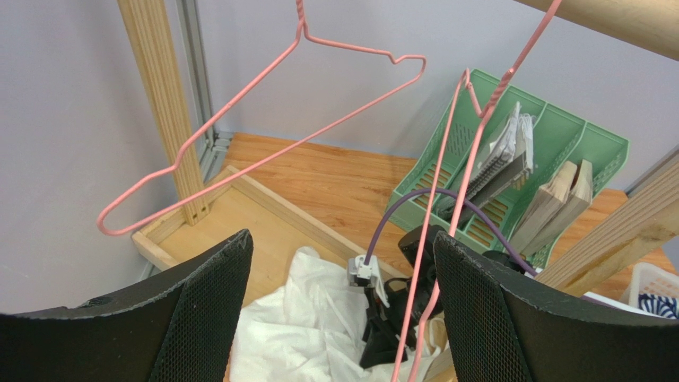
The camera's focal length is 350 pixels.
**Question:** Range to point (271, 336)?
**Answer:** 20.5 in

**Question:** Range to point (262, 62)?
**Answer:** 29.6 in

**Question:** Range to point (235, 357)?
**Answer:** 20.3 in

